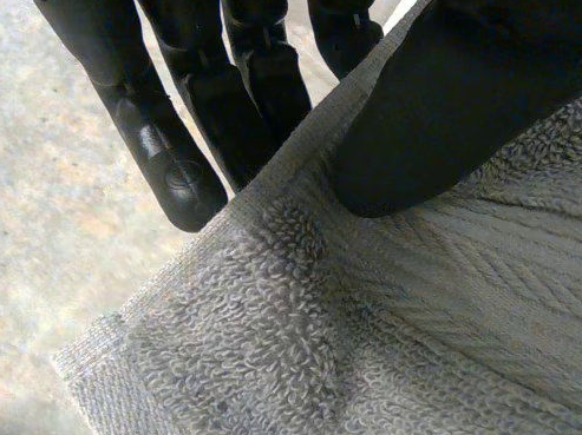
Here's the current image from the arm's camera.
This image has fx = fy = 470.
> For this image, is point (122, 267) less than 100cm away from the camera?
Yes.
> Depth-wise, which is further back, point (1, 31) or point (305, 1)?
Point (305, 1).
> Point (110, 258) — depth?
54.3cm.
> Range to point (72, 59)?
51.0cm.
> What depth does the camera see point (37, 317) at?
52.9cm.
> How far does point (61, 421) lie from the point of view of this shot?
54.8cm.
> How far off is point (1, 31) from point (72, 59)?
6.7cm.
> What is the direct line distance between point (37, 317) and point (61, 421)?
12.8cm.
